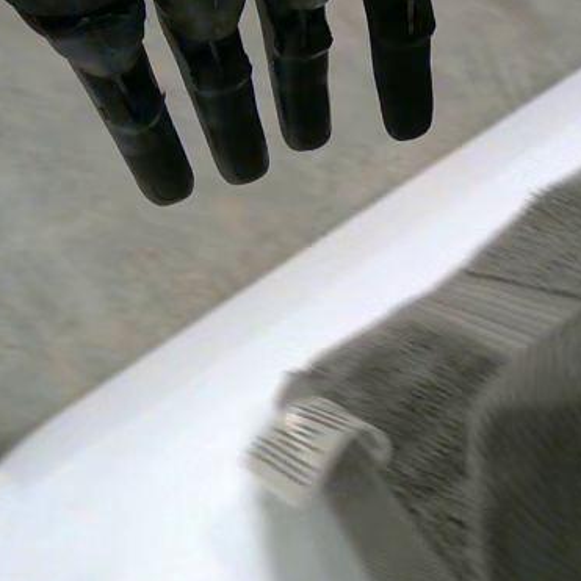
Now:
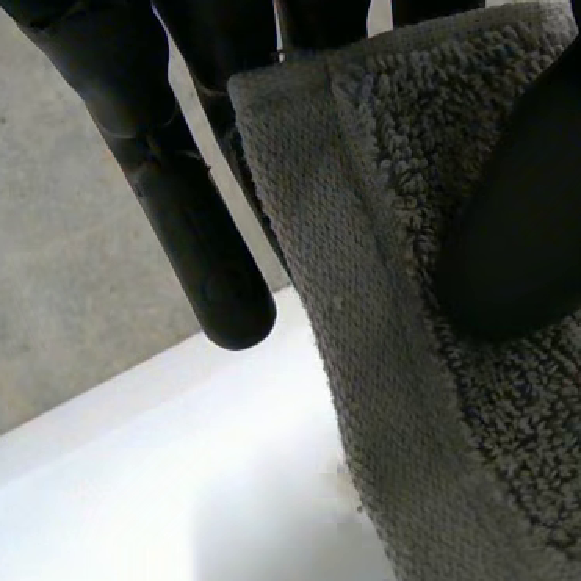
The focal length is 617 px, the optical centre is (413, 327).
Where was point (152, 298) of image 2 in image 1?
[190, 262]
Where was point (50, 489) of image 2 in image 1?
[115, 458]
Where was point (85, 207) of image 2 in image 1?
[112, 175]
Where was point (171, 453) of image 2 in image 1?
[229, 413]
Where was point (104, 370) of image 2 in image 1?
[151, 339]
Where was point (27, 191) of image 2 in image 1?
[52, 164]
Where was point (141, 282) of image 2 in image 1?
[177, 247]
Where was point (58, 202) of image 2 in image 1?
[85, 173]
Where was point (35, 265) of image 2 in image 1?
[70, 239]
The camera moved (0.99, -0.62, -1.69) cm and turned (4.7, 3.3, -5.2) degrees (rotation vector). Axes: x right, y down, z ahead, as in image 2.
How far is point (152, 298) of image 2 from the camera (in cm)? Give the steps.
Same point in image 1: (190, 262)
Lens distortion: small
With the camera's turn undone = (190, 262) rotated by (-4.7, -3.3, 5.2) degrees = (155, 290)
Disparity in y = 290 - 298 = -8 px, too small to triangulate
Estimated depth ≈ 53.8 cm
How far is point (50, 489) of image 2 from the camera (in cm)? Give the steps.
Same point in image 1: (115, 458)
Lens distortion: small
With the camera's turn undone = (115, 458) rotated by (-4.7, -3.3, 5.2) degrees = (50, 486)
Disparity in y = 486 - 489 = -3 px, too small to triangulate
Estimated depth ≈ 34.9 cm
